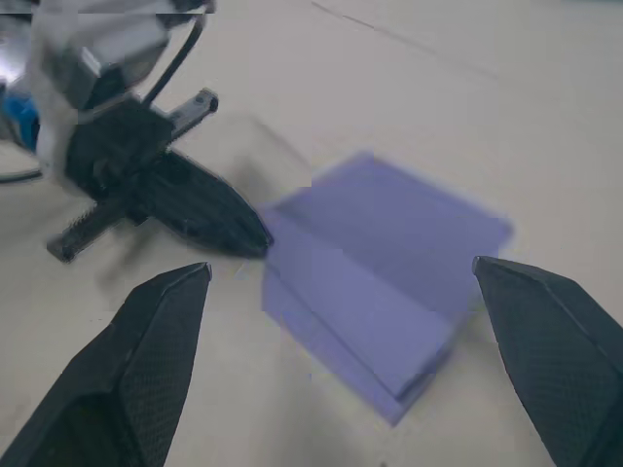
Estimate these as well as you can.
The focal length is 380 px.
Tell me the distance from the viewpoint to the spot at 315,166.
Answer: Roughly 25.5 cm.
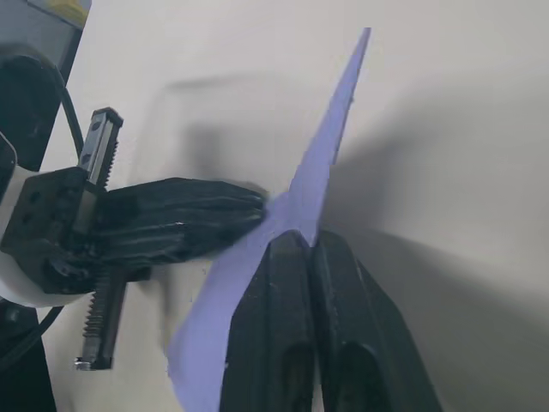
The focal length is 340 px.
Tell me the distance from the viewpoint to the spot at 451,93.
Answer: Roughly 9.3 cm.
